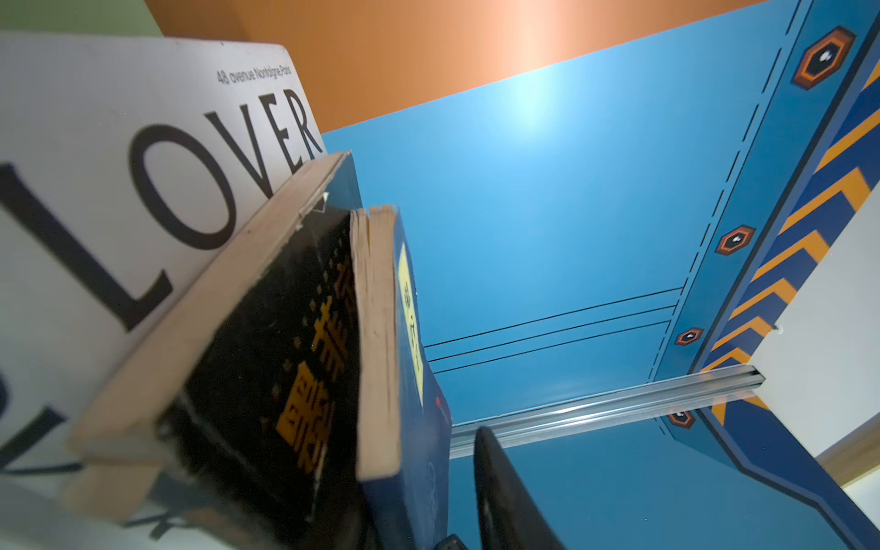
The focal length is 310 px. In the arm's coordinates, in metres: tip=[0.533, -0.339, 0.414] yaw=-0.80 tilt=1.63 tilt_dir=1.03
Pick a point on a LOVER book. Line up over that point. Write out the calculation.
LOVER book: at (142, 166)
Going straight down, the gripper lands at: (319, 472)
Offset right in the image ≈ -0.091 m
Offset up in the image ≈ -0.001 m
Image right, in the arm's axes = (cos(yaw), sin(yaw)) = (cos(-0.80), sin(-0.80)) = (0.697, -0.717)
Image up, in the arm's axes = (-sin(yaw), cos(yaw)) = (0.717, 0.697)
Move = offset right × image right + offset up × image up = -0.091 × (0.697, -0.717) + (-0.001) × (0.717, 0.697) = (-0.064, 0.065) m
New position = tip + move = (0.533, -0.339) + (-0.064, 0.065) = (0.469, -0.274) m
Length of the move = √((-0.064)² + 0.065²) = 0.091 m
Lined up before moving (within 0.02 m)? 0.091 ≥ 0.02, so no
